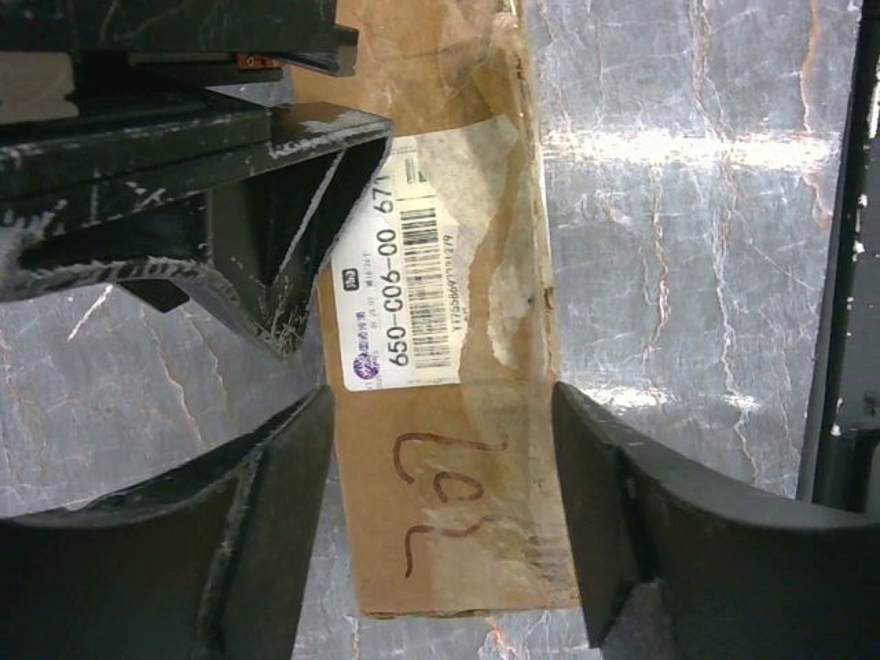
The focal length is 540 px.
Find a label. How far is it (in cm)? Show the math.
Location: (402, 315)
Opposite edges: (332, 270), (452, 258)
Span in the image = √((452 - 332)² + (270 - 258)²) = 121 px
True span ≈ 3.7 cm
Distance = focal length × true span / span in the image = 540 × 3.7 / 121 = 16.5 cm
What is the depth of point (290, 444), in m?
0.118
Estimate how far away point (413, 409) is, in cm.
16.4
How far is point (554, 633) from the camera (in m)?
0.241
